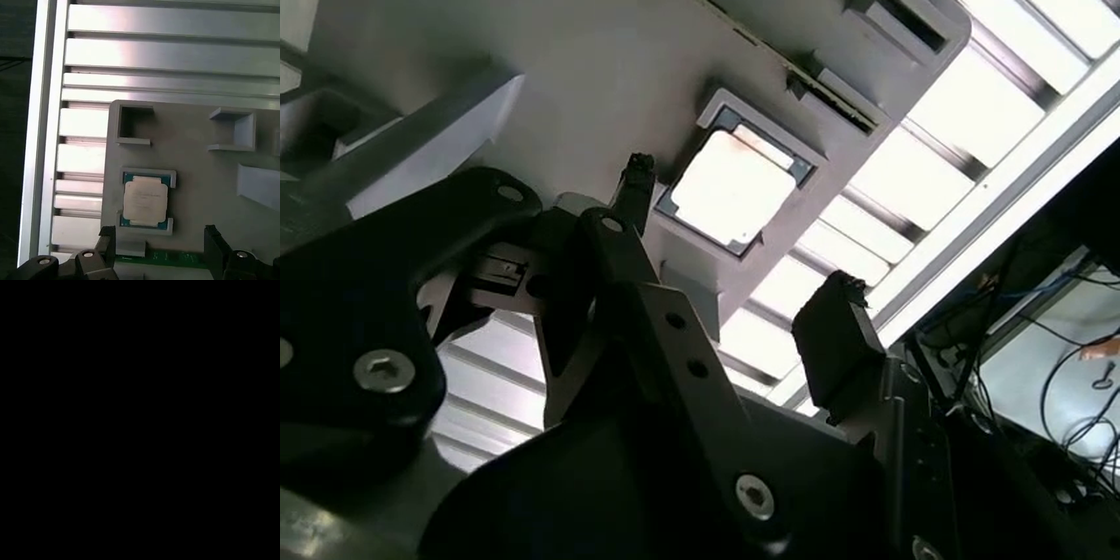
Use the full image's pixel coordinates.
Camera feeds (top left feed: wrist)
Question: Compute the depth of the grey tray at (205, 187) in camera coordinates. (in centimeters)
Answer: 24.4

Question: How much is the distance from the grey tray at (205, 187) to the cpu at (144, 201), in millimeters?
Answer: 68

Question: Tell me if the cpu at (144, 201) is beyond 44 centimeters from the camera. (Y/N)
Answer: N

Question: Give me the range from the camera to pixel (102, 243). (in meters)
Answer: 0.118

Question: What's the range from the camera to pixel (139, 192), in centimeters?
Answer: 23.2

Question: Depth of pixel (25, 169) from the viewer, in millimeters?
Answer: 261

